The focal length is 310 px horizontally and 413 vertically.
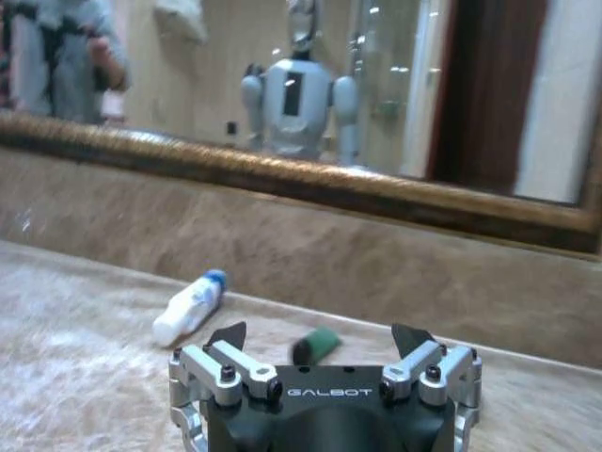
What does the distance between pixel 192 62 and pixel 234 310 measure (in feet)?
9.40

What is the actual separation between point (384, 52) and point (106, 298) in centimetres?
228.2

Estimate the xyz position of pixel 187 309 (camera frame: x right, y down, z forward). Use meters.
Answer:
(-0.141, 0.069, 0.373)

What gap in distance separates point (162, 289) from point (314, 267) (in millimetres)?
245

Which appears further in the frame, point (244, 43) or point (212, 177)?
point (244, 43)

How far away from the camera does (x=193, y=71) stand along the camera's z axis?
288.7cm

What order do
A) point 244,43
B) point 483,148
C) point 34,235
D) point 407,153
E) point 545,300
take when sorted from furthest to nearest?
point 244,43
point 407,153
point 483,148
point 34,235
point 545,300

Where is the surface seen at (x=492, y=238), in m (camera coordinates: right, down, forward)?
(0.285, 0.006, 0.461)

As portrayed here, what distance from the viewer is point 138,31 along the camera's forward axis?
6.894 feet

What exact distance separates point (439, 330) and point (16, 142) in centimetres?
75.0

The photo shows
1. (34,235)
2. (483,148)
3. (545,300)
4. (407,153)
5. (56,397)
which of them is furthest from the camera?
(407,153)

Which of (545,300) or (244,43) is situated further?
(244,43)

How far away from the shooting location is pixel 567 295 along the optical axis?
45.8 cm

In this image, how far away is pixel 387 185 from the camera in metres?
0.46

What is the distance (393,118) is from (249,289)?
6.439ft

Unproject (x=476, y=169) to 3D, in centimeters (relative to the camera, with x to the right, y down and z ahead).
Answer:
(76.1, -21.4, 134.5)

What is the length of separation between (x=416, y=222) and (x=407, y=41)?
207.4cm

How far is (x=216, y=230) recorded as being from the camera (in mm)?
504

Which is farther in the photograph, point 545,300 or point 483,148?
point 483,148

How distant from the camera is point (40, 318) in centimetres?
36.9

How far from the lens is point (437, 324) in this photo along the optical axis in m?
0.48

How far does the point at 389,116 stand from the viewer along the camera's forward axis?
2.19 meters

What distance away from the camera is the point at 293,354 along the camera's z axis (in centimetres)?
35.1
